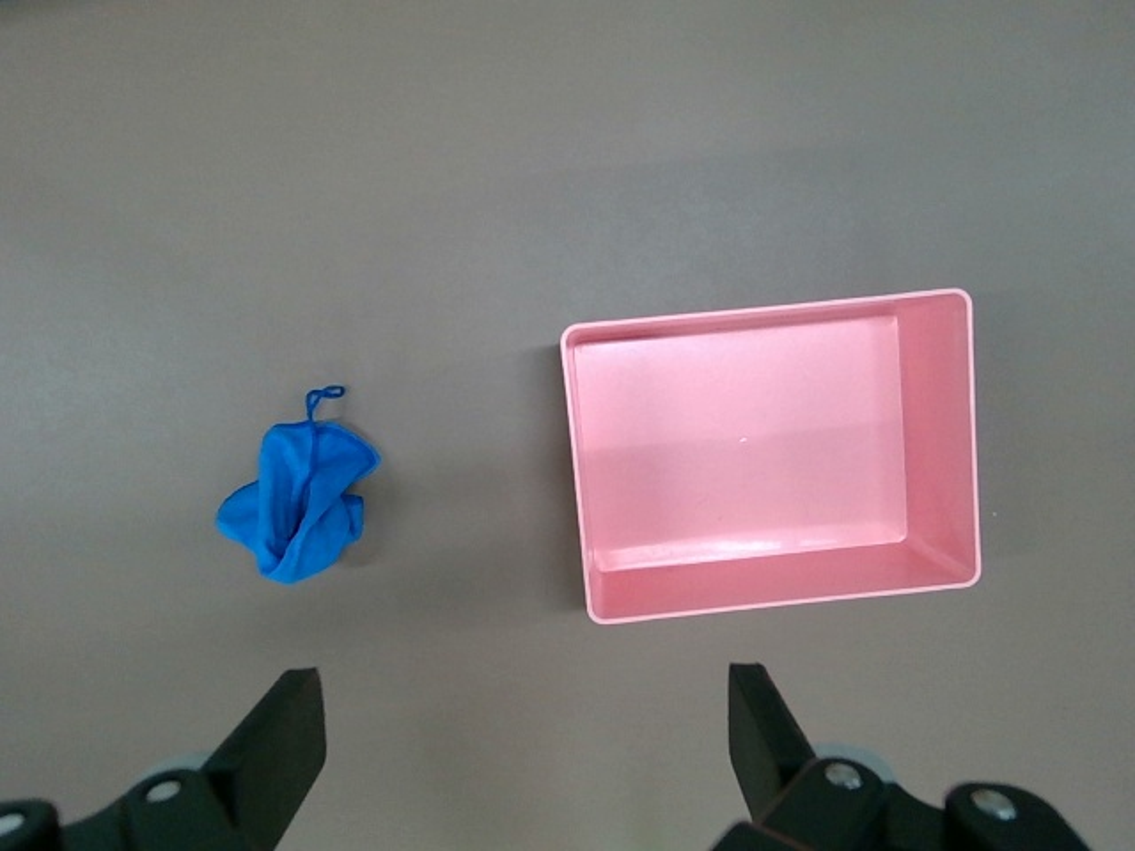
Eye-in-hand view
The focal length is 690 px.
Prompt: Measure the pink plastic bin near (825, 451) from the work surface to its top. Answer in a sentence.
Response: In this pose, the height of the pink plastic bin near (825, 451) is 79 mm.

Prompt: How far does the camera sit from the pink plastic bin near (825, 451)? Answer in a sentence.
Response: The distance between the lens and the pink plastic bin near (825, 451) is 632 mm.

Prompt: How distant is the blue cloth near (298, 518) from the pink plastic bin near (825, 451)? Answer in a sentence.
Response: A straight line from the pink plastic bin near (825, 451) to the blue cloth near (298, 518) would be 473 mm long.

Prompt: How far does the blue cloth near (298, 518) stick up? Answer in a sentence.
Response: In this pose, the height of the blue cloth near (298, 518) is 77 mm.

